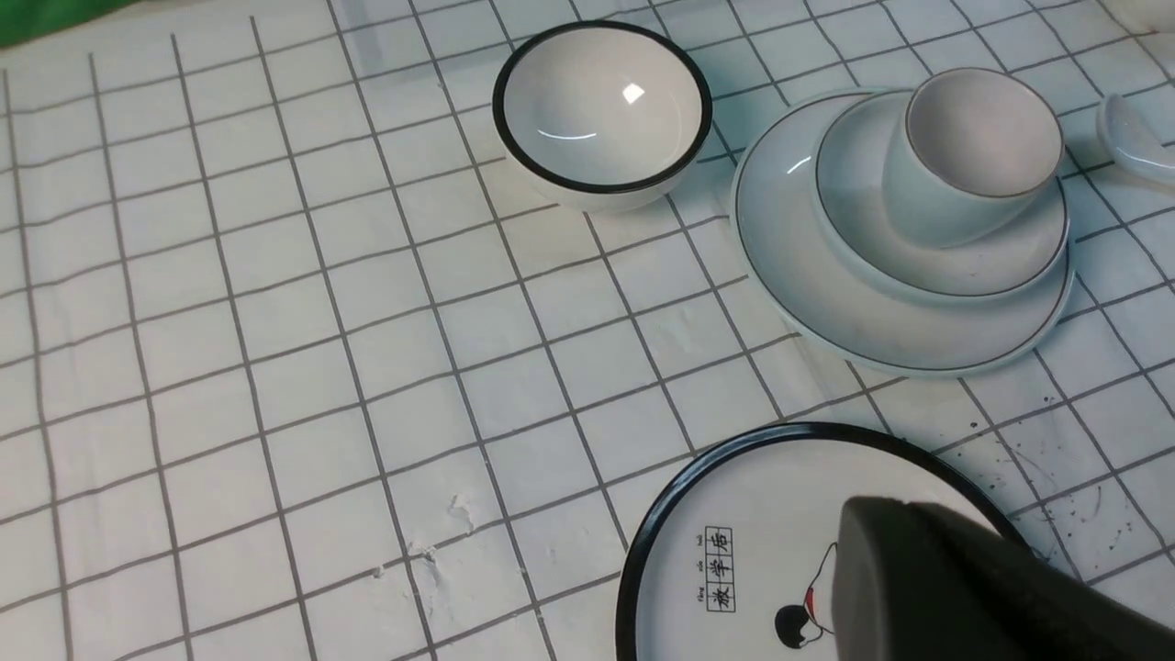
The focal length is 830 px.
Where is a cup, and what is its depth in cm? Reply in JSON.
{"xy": [977, 148], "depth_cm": 40.2}
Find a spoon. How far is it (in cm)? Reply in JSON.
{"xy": [1127, 139], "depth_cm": 48.4}
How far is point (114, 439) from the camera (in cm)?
39.3
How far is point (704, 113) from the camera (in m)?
0.428
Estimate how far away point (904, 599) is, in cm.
8.8
